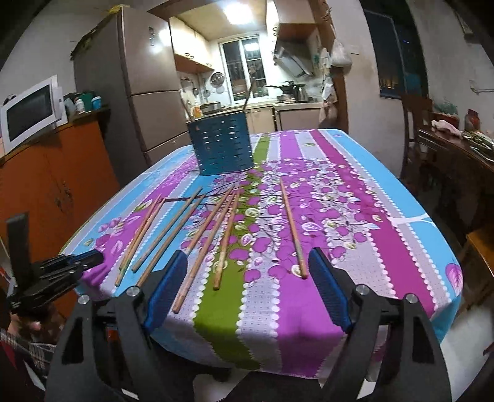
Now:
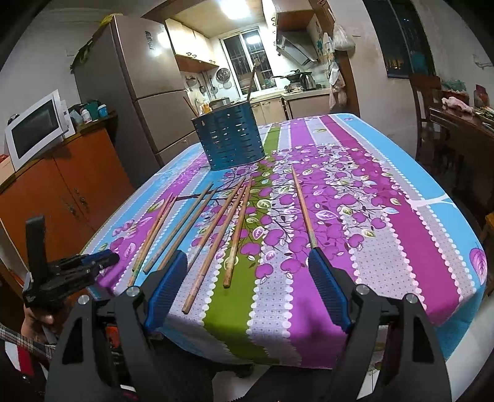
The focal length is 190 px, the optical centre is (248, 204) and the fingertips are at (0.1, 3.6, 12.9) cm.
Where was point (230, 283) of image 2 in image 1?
[219, 285]
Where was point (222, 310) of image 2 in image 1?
[212, 311]
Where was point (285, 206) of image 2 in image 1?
[272, 216]
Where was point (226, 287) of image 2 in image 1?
[216, 289]
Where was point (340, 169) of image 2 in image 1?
[326, 184]
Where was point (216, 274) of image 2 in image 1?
[206, 276]
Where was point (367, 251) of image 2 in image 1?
[349, 262]
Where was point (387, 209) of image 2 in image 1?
[369, 224]
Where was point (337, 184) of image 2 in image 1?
[323, 198]
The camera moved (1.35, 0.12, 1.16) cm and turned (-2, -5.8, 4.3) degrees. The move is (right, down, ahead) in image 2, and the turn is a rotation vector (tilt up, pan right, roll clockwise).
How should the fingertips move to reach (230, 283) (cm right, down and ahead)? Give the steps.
In image 1: (219, 285)
Lens distortion: small
With the camera's turn undone = (219, 285) rotated by (2, 5.8, -4.3) degrees = (244, 278)
Parallax in x = 244 - 230 = 14 px
Pixels from centre = 244 - 248 = -4 px
Depth = (focal length * move right - pixels from centre * move ahead) / parallax = (190 * 1.35 - (-4) * 1.16) / 14 = (256.5 - (-4.64)) / 14 = 261.14 / 14 = 18.7 cm
Right of the camera ≈ -1.9 cm
Down from the camera ≈ 8.2 cm
From the fingertips = (right, down, depth) - fingertips = (-1.9, 8.2, 18.7) - (0.1, 3.6, 12.9) = (-2.0, 4.6, 5.8) cm
Would closing now pinch that exact spot? no
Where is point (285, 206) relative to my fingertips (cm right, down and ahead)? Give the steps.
In image 1: (272, 216)
Lens distortion: small
With the camera's turn undone = (272, 216) rotated by (2, 5.8, -4.3) degrees = (292, 207)
Parallax in x = 292 - 285 = 7 px, too small to triangulate
Depth ≈ 26.3 cm
Right of the camera = (x - centre x) * depth / focal length = (285 - 248) * 26.3 / 190 = 5.1 cm
Down from the camera = (y - centre y) * depth / focal length = (206 - 204) * 26.3 / 190 = 0.3 cm
From the fingertips = (right, down, depth) - fingertips = (5.1, 0.3, 26.3) - (0.1, 3.6, 12.9) = (5.0, -3.3, 13.4) cm
Would closing now pinch that exact spot? no
